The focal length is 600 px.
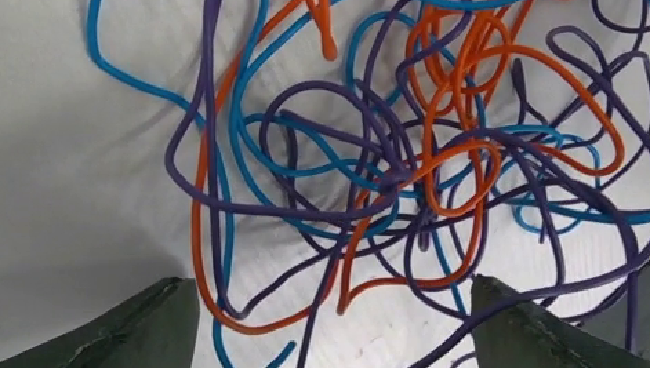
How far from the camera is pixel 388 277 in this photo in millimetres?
187

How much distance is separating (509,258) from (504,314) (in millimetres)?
106

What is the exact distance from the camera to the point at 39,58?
0.381 ft

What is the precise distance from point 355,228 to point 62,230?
72 millimetres

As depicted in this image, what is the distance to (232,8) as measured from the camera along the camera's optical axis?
0.13 metres

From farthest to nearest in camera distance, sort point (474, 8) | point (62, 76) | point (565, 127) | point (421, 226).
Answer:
point (565, 127)
point (421, 226)
point (474, 8)
point (62, 76)

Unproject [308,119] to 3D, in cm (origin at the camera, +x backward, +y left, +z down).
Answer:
(-15.2, 0.4, -1.6)

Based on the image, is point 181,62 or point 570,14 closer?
point 181,62

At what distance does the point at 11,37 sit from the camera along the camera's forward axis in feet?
0.37

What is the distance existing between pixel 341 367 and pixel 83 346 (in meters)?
0.11

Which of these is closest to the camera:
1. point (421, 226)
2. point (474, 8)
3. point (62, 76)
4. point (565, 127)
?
point (62, 76)

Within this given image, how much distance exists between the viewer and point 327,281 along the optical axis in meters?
0.17

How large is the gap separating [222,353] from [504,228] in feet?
0.36

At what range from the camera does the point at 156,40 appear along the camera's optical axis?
0.414ft

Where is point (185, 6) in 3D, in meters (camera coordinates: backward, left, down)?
(-0.127, 0.029, -0.037)

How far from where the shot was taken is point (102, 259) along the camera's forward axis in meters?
0.14

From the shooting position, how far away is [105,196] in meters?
0.13

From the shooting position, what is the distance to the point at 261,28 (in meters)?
0.14

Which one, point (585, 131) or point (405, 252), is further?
point (585, 131)

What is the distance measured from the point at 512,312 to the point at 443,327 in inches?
4.09

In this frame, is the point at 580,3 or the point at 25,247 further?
the point at 580,3

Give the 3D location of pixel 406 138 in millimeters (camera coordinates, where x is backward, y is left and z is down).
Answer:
(-157, -21, -12)

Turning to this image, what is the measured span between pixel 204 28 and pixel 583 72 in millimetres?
133
